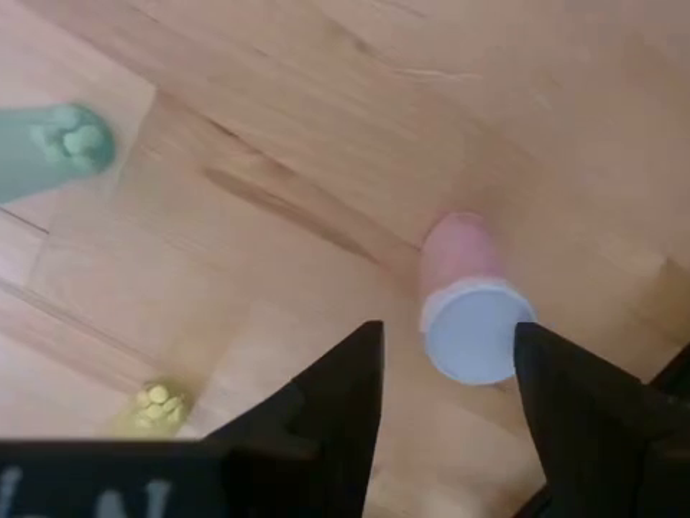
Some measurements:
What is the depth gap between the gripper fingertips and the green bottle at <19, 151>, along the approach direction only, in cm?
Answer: 2.7 centimeters
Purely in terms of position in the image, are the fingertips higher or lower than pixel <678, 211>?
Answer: lower
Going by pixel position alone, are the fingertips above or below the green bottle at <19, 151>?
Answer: below
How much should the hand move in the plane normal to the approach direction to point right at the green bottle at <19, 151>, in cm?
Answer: 11.3 centimeters left; 4.0 centimeters up
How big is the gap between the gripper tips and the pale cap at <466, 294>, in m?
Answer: 0.011 meters
